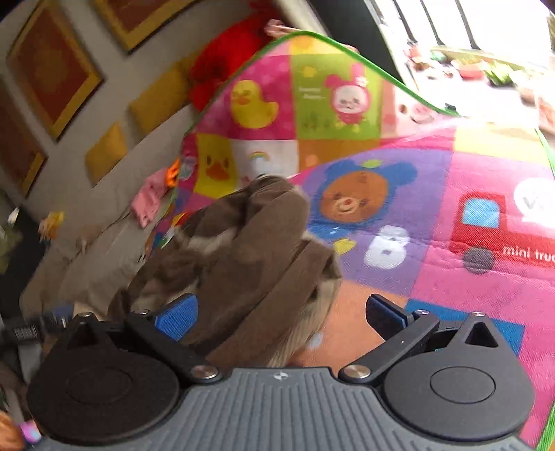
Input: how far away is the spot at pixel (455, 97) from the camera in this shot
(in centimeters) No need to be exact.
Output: 26 cm or so.
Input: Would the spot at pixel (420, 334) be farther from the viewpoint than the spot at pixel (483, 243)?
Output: No.
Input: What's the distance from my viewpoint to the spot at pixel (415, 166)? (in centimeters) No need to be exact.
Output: It's 22 cm away.
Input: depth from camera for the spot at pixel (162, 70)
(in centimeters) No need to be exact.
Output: Around 104 cm.
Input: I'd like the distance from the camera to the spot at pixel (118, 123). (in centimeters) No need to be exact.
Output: I'd estimate 116 cm.
